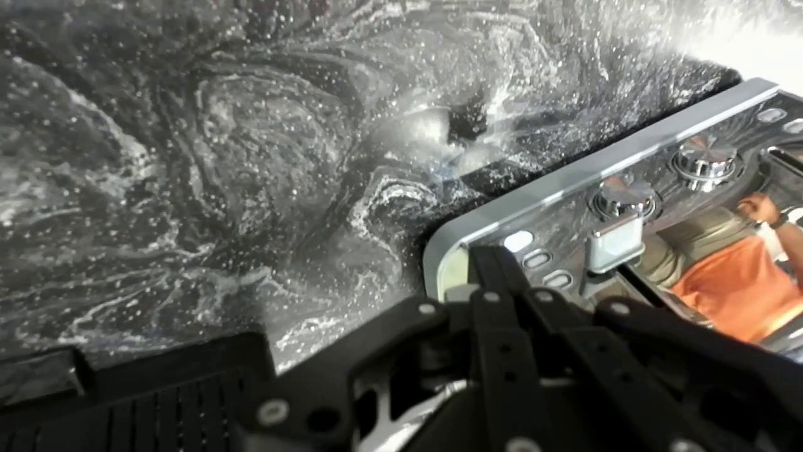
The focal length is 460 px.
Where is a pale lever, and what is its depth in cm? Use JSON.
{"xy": [617, 244], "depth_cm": 22.1}
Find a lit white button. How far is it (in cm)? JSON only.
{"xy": [518, 241], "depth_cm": 25.2}
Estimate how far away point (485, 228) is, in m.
0.26
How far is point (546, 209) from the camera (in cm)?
26.4
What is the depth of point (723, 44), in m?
0.30
